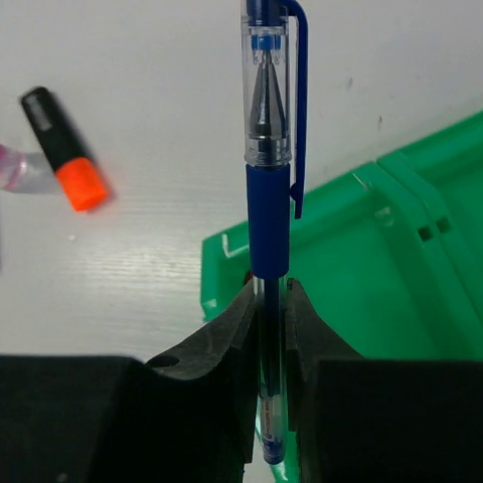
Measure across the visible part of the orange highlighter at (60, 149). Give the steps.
Real size ≈ 2.6 cm
Opposite edges: (47, 157), (79, 139)
Apparent size = √((79 − 47)² + (157 − 139)²) = 37 px
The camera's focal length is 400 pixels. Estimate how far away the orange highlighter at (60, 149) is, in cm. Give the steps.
Distance from the camera = focal length × real size / apparent size = 400 × 2.6 / 37 = 28.1 cm
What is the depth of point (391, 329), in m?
0.260
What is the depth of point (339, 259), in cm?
26.9
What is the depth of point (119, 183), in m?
0.294
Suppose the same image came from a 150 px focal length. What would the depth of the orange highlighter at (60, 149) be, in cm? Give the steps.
Distance from the camera = focal length × real size / apparent size = 150 × 2.6 / 37 = 10.5 cm
